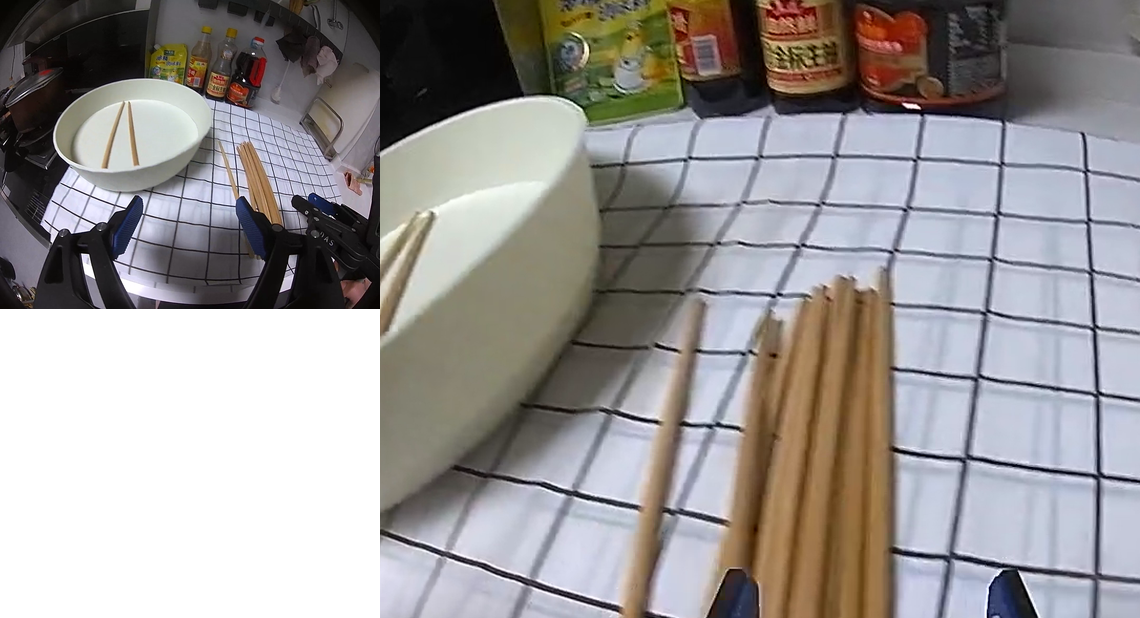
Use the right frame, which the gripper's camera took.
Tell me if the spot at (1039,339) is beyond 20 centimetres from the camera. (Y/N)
Y
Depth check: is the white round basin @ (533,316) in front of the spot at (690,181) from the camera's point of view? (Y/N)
Y
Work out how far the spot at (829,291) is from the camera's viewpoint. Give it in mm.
294 millimetres
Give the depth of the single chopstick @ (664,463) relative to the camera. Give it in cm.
23.4 centimetres
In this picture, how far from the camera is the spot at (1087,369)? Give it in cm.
23.1 centimetres
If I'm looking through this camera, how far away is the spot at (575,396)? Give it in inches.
10.9 inches
